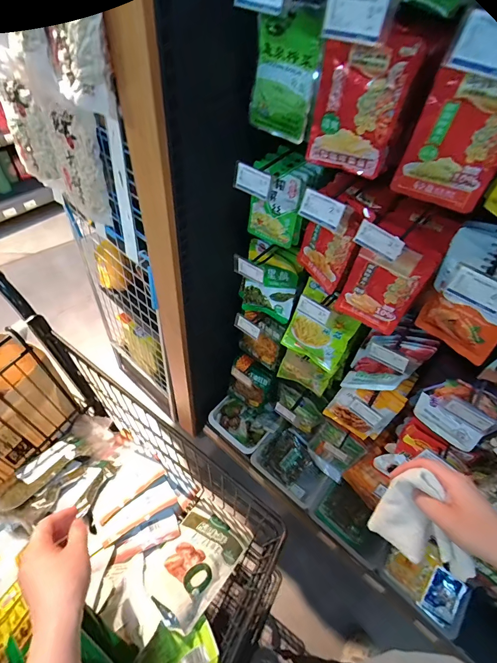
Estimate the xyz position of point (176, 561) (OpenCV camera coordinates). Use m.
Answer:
(-0.111, 0.355, 0.525)

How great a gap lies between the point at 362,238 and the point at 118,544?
612 mm

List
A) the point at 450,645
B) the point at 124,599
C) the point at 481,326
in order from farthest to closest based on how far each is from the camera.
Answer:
the point at 450,645
the point at 481,326
the point at 124,599

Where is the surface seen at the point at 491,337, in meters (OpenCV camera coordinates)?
(0.390, 0.010, 0.544)

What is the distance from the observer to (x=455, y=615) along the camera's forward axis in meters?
1.022

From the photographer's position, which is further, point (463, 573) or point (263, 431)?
point (263, 431)

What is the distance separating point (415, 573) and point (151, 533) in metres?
0.948

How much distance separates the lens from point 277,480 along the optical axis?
124.4cm

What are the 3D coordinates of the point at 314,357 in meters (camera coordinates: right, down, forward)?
(0.161, 0.064, 0.828)

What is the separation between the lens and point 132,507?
585 mm

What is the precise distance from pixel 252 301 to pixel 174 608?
2.168 ft

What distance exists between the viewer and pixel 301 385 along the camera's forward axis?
1063mm

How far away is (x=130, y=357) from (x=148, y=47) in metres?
1.227

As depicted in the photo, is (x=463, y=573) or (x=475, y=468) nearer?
(x=463, y=573)

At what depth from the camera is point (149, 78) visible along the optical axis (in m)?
0.446

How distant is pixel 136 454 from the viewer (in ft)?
2.178

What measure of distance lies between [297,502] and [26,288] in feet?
6.041

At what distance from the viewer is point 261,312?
93.2cm

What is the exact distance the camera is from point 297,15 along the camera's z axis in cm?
46.1

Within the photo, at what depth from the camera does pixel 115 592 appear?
1.632ft

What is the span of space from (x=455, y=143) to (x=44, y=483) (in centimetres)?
80.1

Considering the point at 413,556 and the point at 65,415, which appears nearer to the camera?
the point at 413,556

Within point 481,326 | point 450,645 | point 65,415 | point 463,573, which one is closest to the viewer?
point 463,573
